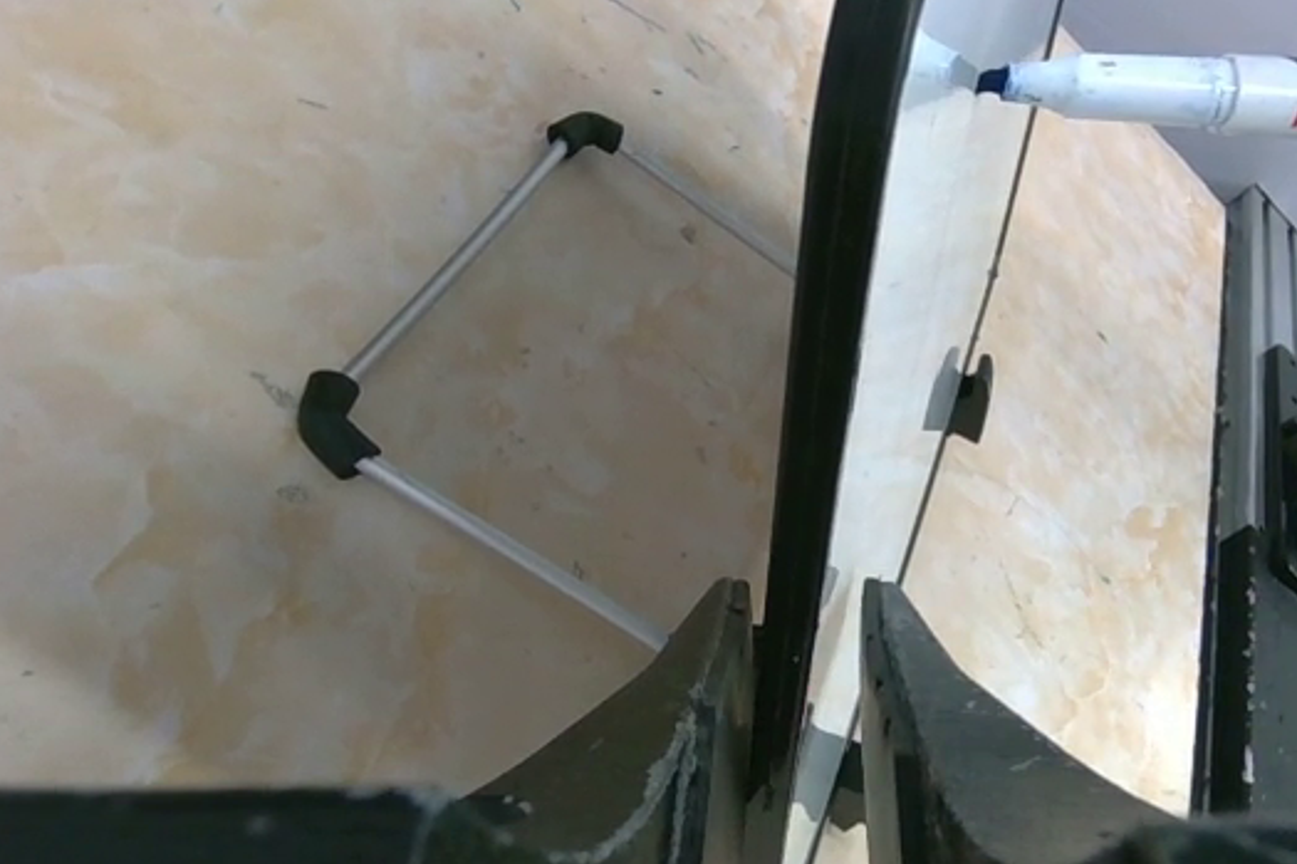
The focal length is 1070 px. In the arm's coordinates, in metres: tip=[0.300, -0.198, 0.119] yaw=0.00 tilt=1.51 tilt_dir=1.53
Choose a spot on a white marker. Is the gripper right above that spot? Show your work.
White marker: at (1228, 95)
Where the gripper would land: (513, 820)
Gap right in the picture ≈ 0.017 m
Gap up in the picture ≈ 0.045 m
Picture right, in the arm's axes = (cos(yaw), sin(yaw)) = (cos(0.00), sin(0.00)) = (1.000, 0.000)
Picture up, in the arm's axes = (-sin(yaw), cos(yaw)) = (0.000, 1.000)
Move = gap right * picture right + gap up * picture up = 0.017 * (1.000, 0.000) + 0.045 * (0.000, 1.000) = (0.017, 0.045) m
New position = tip + move = (0.300, -0.198) + (0.017, 0.045) = (0.317, -0.153) m
Distance to move = sqrt(0.017^2 + 0.045^2) = 0.048 m
Lined up (within 0.02 m)? 0.048 >= 0.02, so no
